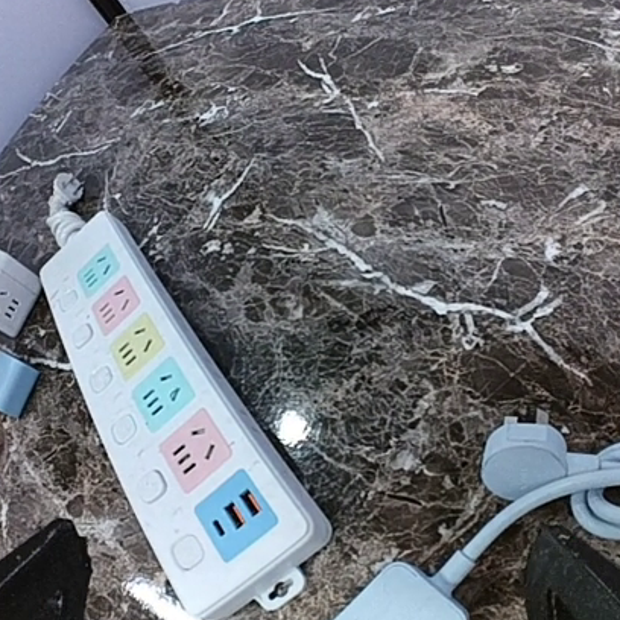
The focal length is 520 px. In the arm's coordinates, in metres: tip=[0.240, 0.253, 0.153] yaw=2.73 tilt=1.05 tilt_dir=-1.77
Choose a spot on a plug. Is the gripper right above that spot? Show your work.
Plug: pixel (525, 453)
Spot straight below the gripper: (415, 571)
Error right in the image ~ 0.050 m
Error up in the image ~ 0.041 m
Image right, in the arm's axes = (cos(yaw), sin(yaw)) = (cos(2.73), sin(2.73)) = (-0.916, 0.400)
Image up, in the arm's axes = (-sin(yaw), cos(yaw)) = (-0.400, -0.916)
Move = error right * image right + error up * image up = 0.050 * (-0.916, 0.400) + 0.041 * (-0.400, -0.916) = (-0.062, -0.018) m
New position = tip + move = (0.240, 0.253) + (-0.062, -0.018) = (0.178, 0.235) m
Distance to move = sqrt((-0.062)**2 + (-0.018)**2) = 0.065 m
Lined up (within 0.02 m)? 0.065 >= 0.02, so no
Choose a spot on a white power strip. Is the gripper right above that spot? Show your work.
White power strip: pixel (231, 521)
Spot straight below the gripper: (415, 571)
Error right in the image ~ -0.083 m
Error up in the image ~ 0.026 m
Image right, in the arm's axes = (cos(yaw), sin(yaw)) = (cos(2.73), sin(2.73)) = (-0.916, 0.400)
Image up, in the arm's axes = (-sin(yaw), cos(yaw)) = (-0.400, -0.916)
Move = error right * image right + error up * image up = -0.083 * (-0.916, 0.400) + 0.026 * (-0.400, -0.916) = (0.066, -0.057) m
New position = tip + move = (0.240, 0.253) + (0.066, -0.057) = (0.306, 0.196) m
Distance to move = sqrt(0.066**2 + (-0.057)**2) = 0.087 m
Lined up (within 0.02 m)? 0.087 >= 0.02, so no
